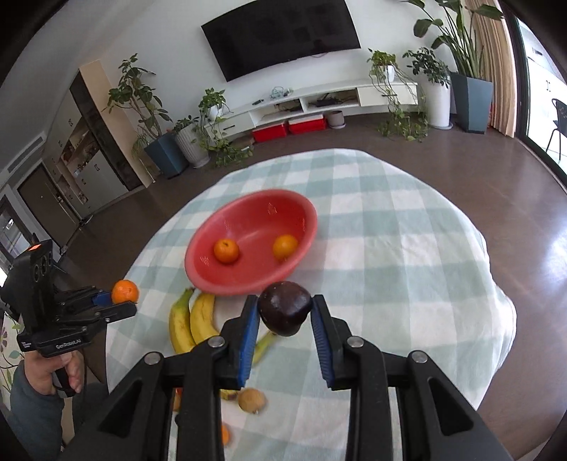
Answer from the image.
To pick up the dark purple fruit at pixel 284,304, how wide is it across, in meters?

Approx. 0.028m

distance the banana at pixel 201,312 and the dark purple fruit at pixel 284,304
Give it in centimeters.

Approx. 19.7cm

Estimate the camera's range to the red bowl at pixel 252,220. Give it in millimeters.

Approx. 369mm

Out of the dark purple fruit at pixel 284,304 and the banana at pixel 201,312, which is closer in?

The dark purple fruit

